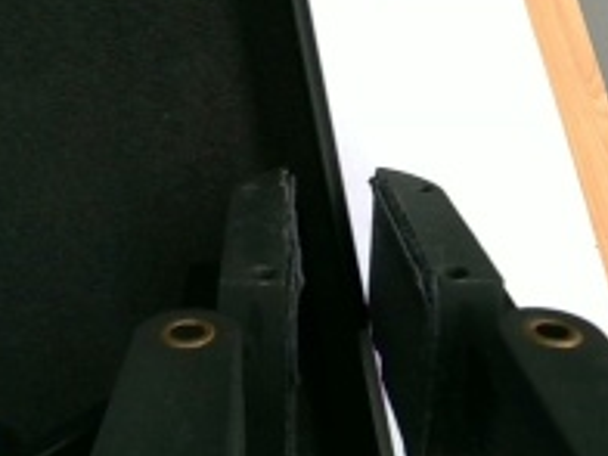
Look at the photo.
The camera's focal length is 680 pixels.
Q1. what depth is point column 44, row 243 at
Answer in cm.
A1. ~12cm

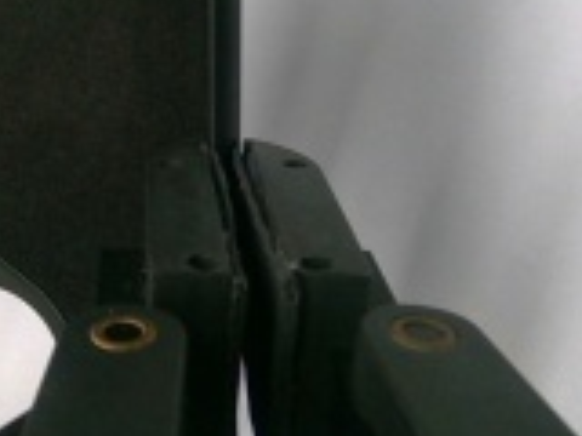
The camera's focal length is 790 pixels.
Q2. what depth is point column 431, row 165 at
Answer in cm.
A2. ~18cm

